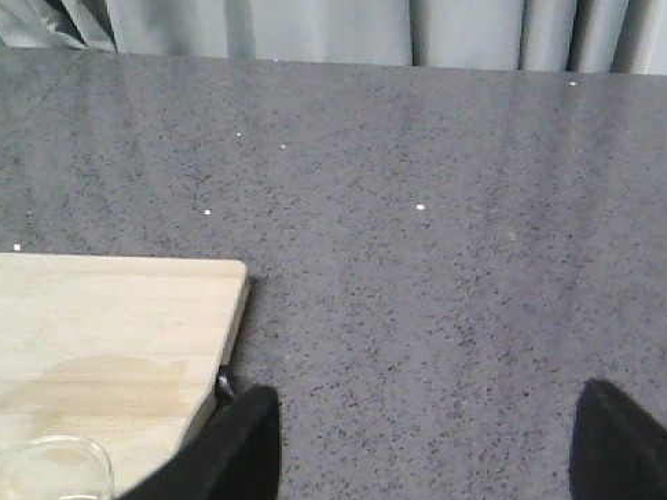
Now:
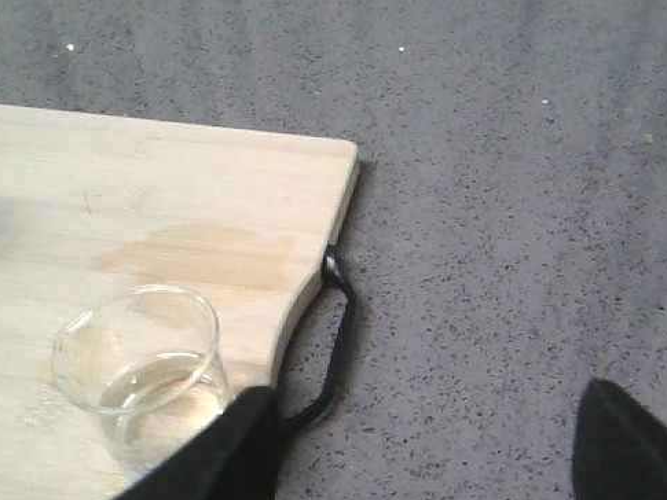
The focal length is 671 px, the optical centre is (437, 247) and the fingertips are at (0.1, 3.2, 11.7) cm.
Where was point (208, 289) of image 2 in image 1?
[104, 421]
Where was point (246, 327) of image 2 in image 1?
[143, 456]
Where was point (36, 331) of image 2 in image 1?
out of view
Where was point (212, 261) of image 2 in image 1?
[107, 393]
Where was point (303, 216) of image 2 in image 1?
[195, 339]
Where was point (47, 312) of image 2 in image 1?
out of view
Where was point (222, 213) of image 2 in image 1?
[115, 343]
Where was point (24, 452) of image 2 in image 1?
out of view
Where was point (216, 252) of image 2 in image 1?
[111, 383]
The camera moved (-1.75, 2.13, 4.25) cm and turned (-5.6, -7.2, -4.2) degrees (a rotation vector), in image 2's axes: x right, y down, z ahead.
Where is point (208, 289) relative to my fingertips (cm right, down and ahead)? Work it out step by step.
Match in image 1: (104, 421)
Lens distortion: small
Corrected for the turn = (104, 421) rotated by (5.6, 7.2, 4.2) degrees = (200, 325)
Parallax in y = 325 − 289 = 36 px
Pixels from centre = 325 − 247 = 78 px
Depth = (focal length × move down − pixels from centre × move ahead) / parallax = (671 × 2.13 − 78 × 4.25) / 36 = (1429.23 − 331.5) / 36 = 1097.73 / 36 = 30.5 cm
Right of the camera = (x − centre x) × depth / focal length = (208 − 437) × 30.5 / 671 = -10.4 cm
Down from the camera = (y − centre y) × depth / focal length = (289 − 247) × 30.5 / 671 = 1.9 cm
From the fingertips = (right, down, depth) − fingertips = (-10.4, 1.9, 30.5) − (0.1, 3.2, 11.7) = (-10.5, -1.3, 18.8) cm
Would closing now pinch that exact spot? no
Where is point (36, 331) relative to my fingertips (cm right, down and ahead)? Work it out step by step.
Match in image 1: out of view, so can't triangulate
Estimated depth ≈ 28.7 cm
Right of the camera ≈ -16.9 cm
Down from the camera ≈ 3.6 cm
From the fingertips = (right, down, depth) − fingertips = (-16.9, 3.6, 28.7) − (0.1, 3.2, 11.7) = (-17.0, 0.4, 17.0) cm
Would closing now pinch that exact spot? no
